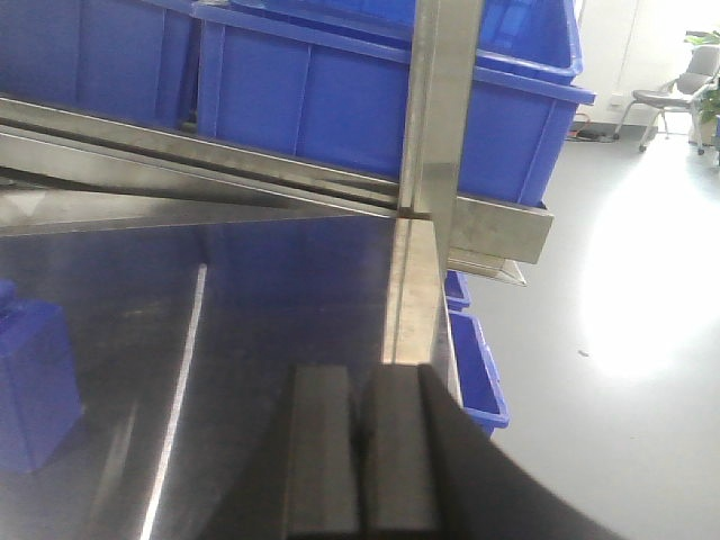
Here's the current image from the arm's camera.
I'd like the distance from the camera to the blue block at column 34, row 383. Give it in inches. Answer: 10.3 inches
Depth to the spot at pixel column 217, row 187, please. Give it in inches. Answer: 25.6 inches
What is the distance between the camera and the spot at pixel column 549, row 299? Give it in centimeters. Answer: 215.3 centimeters
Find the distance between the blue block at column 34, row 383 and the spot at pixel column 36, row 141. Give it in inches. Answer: 18.4 inches
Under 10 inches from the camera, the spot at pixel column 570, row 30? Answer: No
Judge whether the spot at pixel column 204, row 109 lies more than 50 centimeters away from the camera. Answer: Yes
